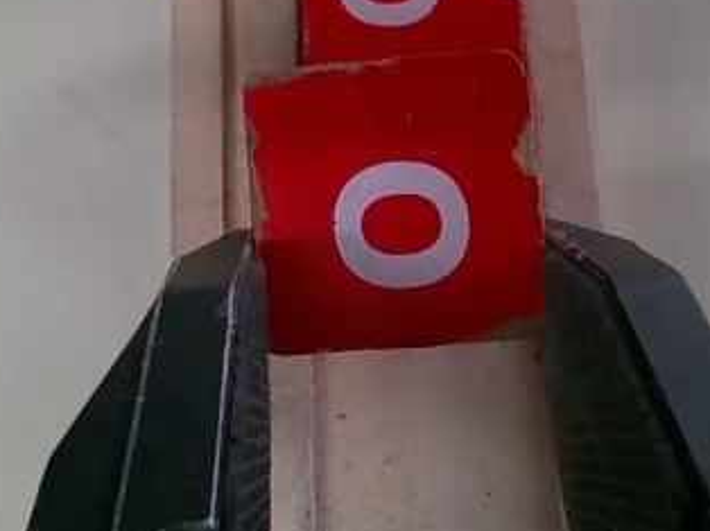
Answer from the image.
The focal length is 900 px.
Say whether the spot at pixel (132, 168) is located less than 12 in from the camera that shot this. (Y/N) Y
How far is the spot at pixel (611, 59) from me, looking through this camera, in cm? 13.6
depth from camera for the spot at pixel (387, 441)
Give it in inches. 4.9
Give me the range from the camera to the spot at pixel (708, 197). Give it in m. 0.135
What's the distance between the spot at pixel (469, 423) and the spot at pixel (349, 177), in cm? 4.7
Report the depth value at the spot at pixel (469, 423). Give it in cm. 12.6
